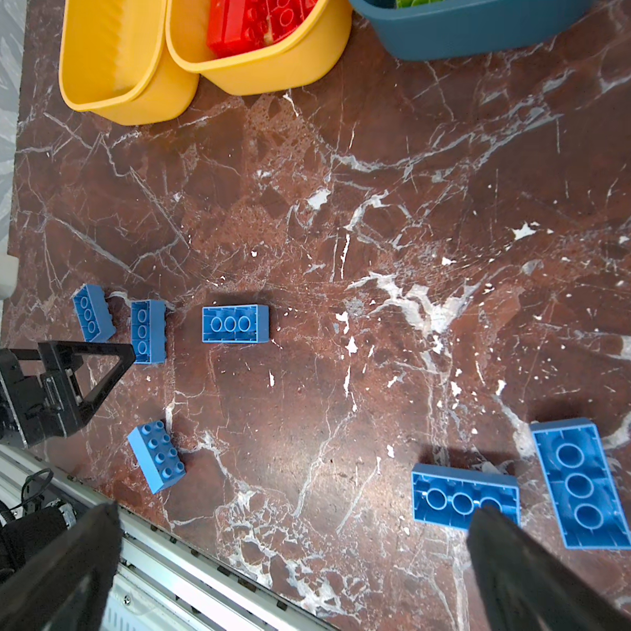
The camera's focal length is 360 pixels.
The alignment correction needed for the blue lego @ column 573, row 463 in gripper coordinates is 169 millimeters to the right and 77 millimeters down.
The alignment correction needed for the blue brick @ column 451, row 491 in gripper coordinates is 112 millimeters to the right and 119 millimeters down.
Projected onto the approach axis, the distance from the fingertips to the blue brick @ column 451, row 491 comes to 102 millimeters.
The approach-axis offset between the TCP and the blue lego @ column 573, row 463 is 86 millimeters.
